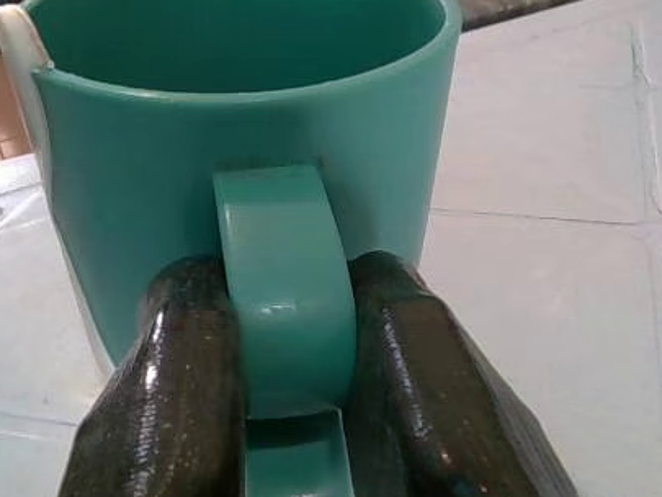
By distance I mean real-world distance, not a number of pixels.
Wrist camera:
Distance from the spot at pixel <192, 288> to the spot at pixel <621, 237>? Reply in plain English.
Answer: Somewhere around 18.1 cm.
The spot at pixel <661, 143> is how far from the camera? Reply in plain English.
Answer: About 27.2 cm from the camera.
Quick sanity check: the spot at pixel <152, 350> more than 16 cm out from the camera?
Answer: Nope.
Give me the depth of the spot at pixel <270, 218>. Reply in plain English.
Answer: The depth is 8.3 cm.
